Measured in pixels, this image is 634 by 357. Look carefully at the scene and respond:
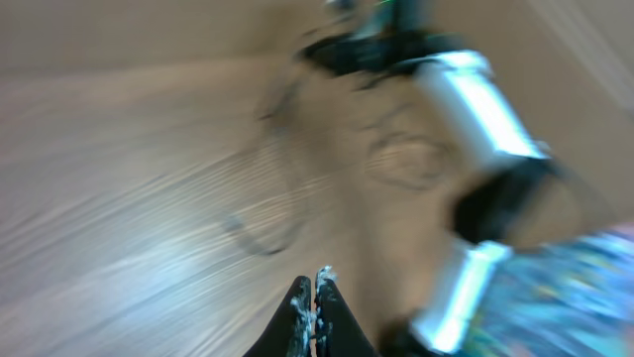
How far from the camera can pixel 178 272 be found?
536 millimetres

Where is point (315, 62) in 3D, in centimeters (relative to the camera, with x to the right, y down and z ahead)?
(-0.4, -21.3, 59.0)

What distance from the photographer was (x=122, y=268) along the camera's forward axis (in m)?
0.50

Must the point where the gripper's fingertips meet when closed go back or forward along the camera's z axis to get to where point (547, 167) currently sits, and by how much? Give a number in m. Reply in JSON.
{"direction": "forward", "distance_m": 0.296}

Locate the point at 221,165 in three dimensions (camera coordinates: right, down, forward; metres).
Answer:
(-0.197, -0.028, 0.658)

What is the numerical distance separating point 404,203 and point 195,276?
1.779ft

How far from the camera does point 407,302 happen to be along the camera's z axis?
0.72m

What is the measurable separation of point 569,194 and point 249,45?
87.7 centimetres

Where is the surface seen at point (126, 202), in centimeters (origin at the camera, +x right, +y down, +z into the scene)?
(-32.7, 4.1, 54.5)

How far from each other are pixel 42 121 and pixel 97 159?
10.7cm

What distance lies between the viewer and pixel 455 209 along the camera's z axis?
430mm

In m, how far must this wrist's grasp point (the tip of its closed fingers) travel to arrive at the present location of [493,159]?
0.38

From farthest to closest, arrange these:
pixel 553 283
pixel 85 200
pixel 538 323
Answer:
pixel 538 323, pixel 553 283, pixel 85 200

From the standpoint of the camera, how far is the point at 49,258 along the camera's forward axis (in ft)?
1.53

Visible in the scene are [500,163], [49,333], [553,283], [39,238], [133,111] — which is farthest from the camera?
[553,283]

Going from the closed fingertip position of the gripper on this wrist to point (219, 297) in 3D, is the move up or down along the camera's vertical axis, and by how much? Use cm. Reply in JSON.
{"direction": "down", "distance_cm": 16.8}

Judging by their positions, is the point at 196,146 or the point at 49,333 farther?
the point at 196,146

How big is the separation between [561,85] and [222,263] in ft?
2.73

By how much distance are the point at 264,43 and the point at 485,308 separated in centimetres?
108.8

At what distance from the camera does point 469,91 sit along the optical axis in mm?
427

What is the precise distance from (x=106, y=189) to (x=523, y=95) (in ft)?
3.06

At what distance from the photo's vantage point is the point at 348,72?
55.1 cm

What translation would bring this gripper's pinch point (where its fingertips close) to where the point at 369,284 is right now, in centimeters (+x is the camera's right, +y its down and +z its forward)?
(11.3, 19.3, 60.0)

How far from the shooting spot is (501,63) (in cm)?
80.9

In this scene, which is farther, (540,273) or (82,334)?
(540,273)

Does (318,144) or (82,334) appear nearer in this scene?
(82,334)

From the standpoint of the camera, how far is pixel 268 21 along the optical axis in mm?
768
